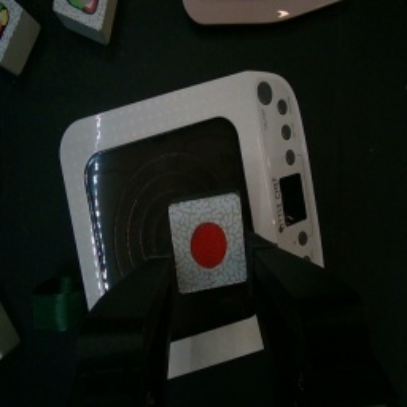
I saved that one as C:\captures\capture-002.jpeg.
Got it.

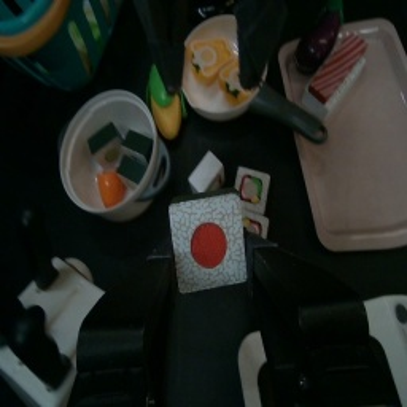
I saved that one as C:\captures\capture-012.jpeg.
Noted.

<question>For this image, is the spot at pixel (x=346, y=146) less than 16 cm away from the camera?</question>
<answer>No.</answer>
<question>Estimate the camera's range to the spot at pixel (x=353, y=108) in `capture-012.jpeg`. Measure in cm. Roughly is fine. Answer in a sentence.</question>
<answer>The spot at pixel (x=353, y=108) in `capture-012.jpeg` has a depth from the camera of 40 cm.</answer>
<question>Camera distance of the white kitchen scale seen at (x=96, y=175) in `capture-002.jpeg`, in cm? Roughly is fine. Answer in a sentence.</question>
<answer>The estimated depth of the white kitchen scale seen at (x=96, y=175) in `capture-002.jpeg` from the camera is 16 cm.</answer>
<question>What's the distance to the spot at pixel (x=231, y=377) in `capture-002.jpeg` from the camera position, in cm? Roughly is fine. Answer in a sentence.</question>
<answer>Seen from the camera, the spot at pixel (x=231, y=377) in `capture-002.jpeg` lies at a depth of 17 cm.</answer>
